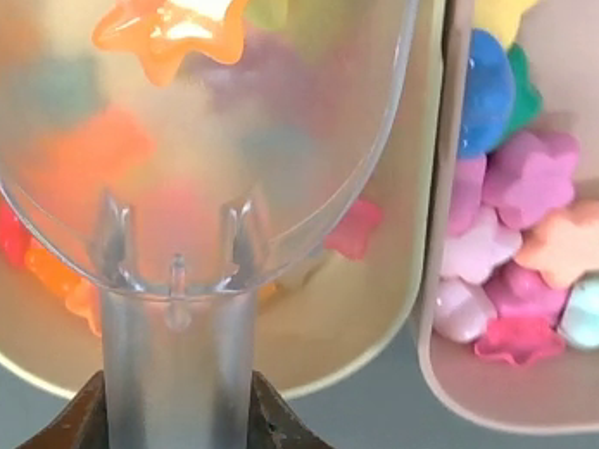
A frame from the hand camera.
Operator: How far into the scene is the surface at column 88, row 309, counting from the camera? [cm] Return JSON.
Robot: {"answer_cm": 16.9}
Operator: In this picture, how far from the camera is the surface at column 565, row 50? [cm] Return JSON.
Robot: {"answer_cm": 16.4}
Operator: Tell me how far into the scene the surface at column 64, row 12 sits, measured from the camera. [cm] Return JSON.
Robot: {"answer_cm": 9.5}
